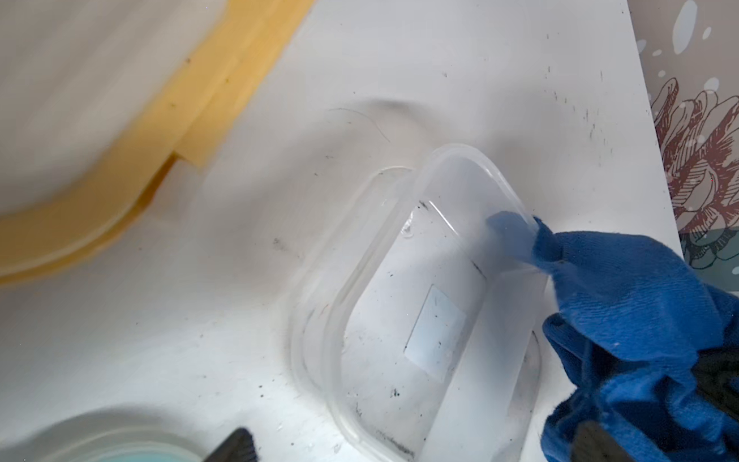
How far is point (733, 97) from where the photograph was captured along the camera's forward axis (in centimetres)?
46.5

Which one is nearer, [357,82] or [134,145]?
[134,145]

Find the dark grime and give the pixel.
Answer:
(388, 437)

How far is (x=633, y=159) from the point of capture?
0.431 metres

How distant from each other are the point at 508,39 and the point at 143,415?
34.5 centimetres

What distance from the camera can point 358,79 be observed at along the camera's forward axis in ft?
0.747

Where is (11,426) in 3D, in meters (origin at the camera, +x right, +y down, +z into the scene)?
(-0.112, 0.058, 0.135)

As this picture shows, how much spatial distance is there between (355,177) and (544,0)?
30.3 centimetres

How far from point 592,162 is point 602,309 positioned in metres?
0.282

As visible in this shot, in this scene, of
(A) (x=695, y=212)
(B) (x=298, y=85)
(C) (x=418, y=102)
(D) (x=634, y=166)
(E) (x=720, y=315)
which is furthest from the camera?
(A) (x=695, y=212)

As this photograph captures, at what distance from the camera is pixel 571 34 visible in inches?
15.25

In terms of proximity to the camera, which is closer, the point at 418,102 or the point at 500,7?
the point at 418,102

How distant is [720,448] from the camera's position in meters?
0.142

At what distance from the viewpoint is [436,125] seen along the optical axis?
257mm

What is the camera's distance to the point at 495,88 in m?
0.300

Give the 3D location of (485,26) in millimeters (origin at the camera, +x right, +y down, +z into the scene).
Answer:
(97, -159, 305)

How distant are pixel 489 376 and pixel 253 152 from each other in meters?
0.196

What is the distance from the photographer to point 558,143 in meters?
0.341
